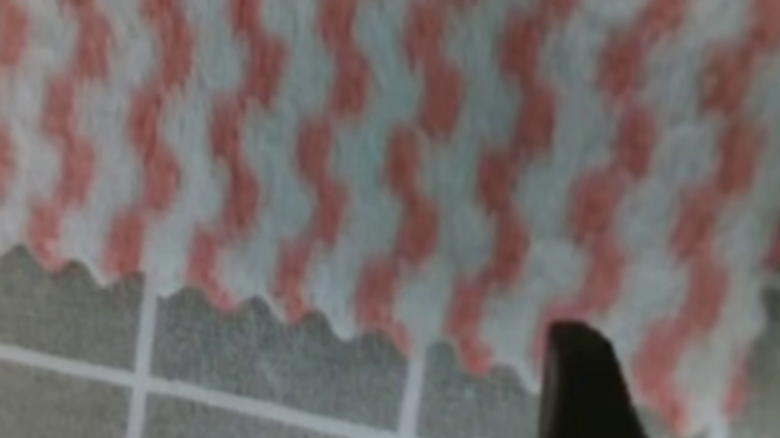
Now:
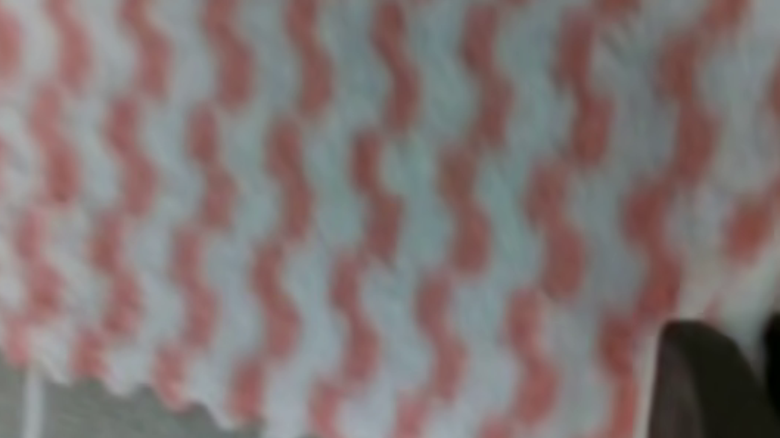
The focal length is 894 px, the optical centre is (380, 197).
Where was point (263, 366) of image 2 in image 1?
[141, 218]
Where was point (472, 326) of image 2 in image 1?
[353, 168]
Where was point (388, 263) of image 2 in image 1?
[269, 107]
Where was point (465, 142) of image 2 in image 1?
out of view
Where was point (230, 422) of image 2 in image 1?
[108, 279]
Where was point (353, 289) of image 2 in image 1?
[234, 135]
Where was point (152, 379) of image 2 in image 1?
[26, 237]
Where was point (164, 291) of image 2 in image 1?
[38, 143]
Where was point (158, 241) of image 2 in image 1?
[32, 91]
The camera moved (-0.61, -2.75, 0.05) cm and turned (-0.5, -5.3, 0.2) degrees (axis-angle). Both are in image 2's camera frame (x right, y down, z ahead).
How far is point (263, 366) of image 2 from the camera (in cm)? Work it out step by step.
In image 1: (141, 218)
Lens distortion: small
Without the rotation = (141, 218) rotated by (0.5, 5.3, -0.2) degrees = (228, 211)
Shift in y = 211 - 366 = -155 px
Pixels from centre = 211 - 197 = 14 px
Depth = (focal length × move down - pixels from centre × move ahead) / shift = (894 × (-2.75) - 14 × 0.05) / (-155) = (-2458.5 - 0.7) / (-155) = -2459.2 / (-155) = 15.9 cm
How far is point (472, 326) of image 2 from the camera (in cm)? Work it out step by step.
In image 1: (353, 168)
Lens distortion: small
Without the rotation = (353, 168) rotated by (0.5, 5.3, -0.2) degrees = (436, 160)
Shift in y = 160 - 326 = -166 px
Pixels from centre = 160 - 197 = -37 px
Depth = (focal length × move down - pixels from centre × move ahead) / shift = (894 × (-2.75) - (-37) × 0.05) / (-166) = (-2458.5 - (-1.85)) / (-166) = -2456.65 / (-166) = 14.8 cm
